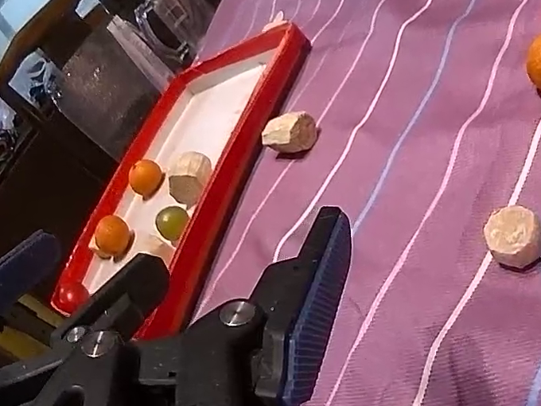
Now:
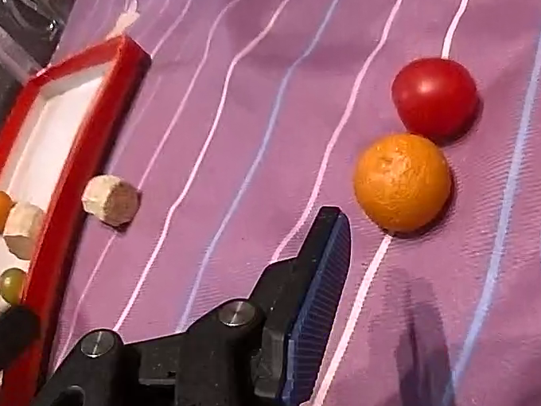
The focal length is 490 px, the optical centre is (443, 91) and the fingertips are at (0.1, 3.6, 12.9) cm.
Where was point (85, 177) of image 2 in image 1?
[260, 124]
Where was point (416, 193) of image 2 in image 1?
out of view
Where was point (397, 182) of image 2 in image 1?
out of view
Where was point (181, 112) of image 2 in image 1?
[355, 68]
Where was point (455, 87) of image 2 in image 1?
out of view
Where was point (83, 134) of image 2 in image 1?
[256, 95]
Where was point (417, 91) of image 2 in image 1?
out of view
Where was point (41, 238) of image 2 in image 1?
[208, 179]
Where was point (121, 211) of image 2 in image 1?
[303, 139]
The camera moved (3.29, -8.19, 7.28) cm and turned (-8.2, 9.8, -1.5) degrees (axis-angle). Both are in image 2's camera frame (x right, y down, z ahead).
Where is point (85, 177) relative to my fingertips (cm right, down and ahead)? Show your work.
Same point in image 1: (260, 124)
Lens distortion: too large to triangulate
Depth by eye ≈ 25.0 cm
Right of the camera ≈ -23.0 cm
Down from the camera ≈ 5.5 cm
Offset = (right, down, depth) − fingertips = (-23.0, 5.5, 25.0) − (0.1, 3.6, 12.9) = (-23.1, 1.9, 12.1) cm
Between the fingers? no
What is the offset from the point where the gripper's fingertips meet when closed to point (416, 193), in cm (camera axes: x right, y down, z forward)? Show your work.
Same point in image 1: out of view, so can't triangulate
Depth by eye ≈ 16.0 cm
Right of the camera = (x − centre x) × depth / focal length = (416 − 443) × 16.0 / 490 = -0.9 cm
Down from the camera = (y − centre y) × depth / focal length = (193 − 91) × 16.0 / 490 = 3.3 cm
Offset = (right, down, depth) − fingertips = (-0.9, 3.3, 16.0) − (0.1, 3.6, 12.9) = (-1.0, -0.3, 3.1) cm
Between the fingers? no
